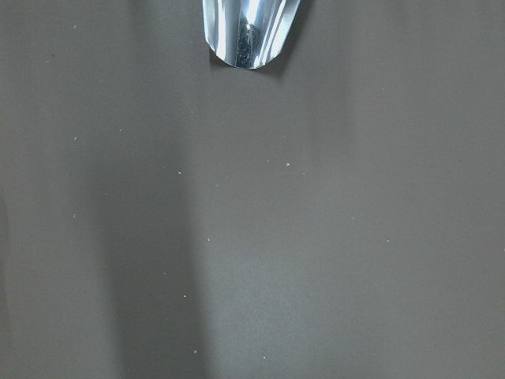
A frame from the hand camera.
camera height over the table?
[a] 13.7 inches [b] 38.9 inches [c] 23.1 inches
a

